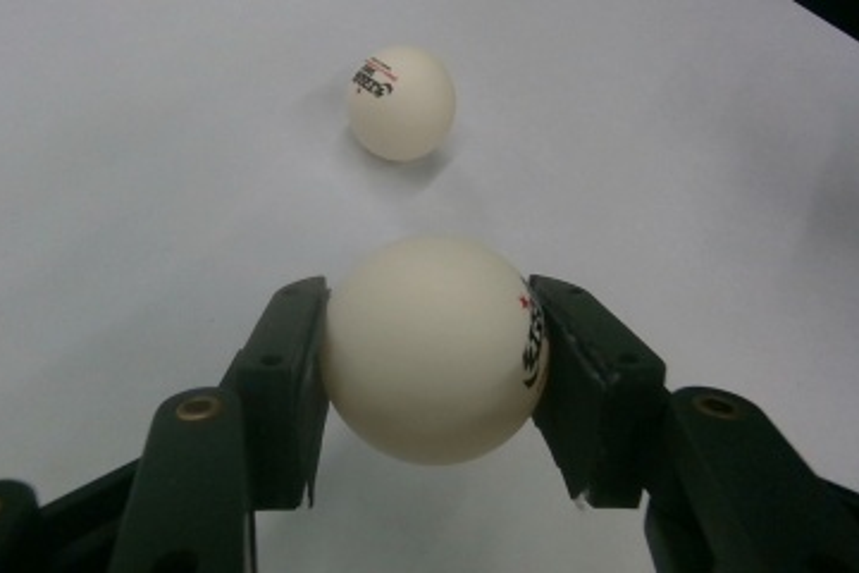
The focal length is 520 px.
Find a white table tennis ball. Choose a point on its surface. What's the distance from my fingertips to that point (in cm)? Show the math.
Where the fingertips would meet: at (421, 321), depth ≈ 11.4 cm
White table tennis ball: at (435, 352), depth ≈ 6.7 cm
Ahead = object depth - fingertip depth = 6.7 - 11.4 = -4.7 cm
Right of the fingertips ≈ -0.2 cm
Down from the fingertips ≈ 0.1 cm
Total distance = √(ahead² + right² + down²) = √((-4.7)² + (-0.2)² + 0.1²) = 4.7 cm
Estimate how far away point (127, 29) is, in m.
0.20
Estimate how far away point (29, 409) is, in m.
0.14
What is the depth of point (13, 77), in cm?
17.8
